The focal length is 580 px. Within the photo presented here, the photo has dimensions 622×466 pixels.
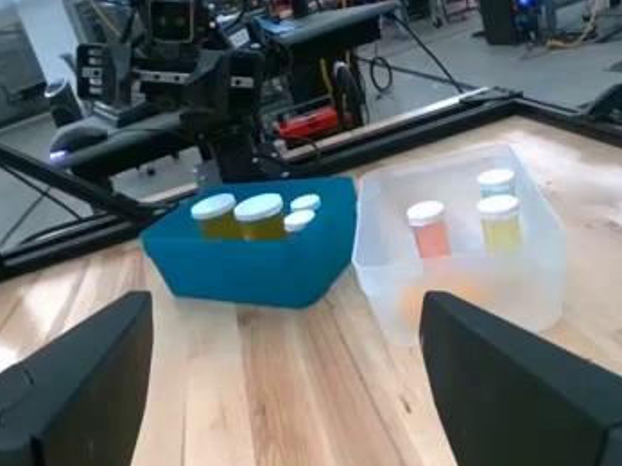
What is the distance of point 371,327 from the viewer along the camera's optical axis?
43.5 centimetres

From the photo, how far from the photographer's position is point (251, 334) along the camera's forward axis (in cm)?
46.5

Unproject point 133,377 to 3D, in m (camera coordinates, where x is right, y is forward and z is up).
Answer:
(-0.029, 0.091, -0.023)

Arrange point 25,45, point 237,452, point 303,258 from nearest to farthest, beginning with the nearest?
point 237,452, point 303,258, point 25,45

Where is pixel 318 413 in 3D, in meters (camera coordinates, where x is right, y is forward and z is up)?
(0.003, 0.358, -0.109)

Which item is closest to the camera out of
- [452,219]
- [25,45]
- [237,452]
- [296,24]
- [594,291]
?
[237,452]

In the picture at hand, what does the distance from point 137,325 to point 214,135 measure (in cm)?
65.2

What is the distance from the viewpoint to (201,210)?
0.57 metres

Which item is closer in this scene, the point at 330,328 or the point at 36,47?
the point at 330,328

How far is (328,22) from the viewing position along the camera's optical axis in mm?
1249

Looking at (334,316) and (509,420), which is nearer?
(509,420)

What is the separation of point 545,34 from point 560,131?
4.03 m

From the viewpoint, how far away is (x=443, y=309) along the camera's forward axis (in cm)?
9.7

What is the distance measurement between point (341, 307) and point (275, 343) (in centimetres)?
6.3

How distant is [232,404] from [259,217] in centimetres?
19.6

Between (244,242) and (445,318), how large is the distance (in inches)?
15.27

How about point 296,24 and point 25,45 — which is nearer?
point 296,24

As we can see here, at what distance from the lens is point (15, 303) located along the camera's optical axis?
69.4 centimetres

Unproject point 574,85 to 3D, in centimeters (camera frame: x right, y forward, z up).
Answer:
(141.2, 332.3, 80.7)

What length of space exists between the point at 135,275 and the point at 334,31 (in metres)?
0.80

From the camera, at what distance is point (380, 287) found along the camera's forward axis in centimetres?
38.5

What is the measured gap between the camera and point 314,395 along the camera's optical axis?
372 millimetres

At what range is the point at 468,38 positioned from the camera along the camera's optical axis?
5.00 meters
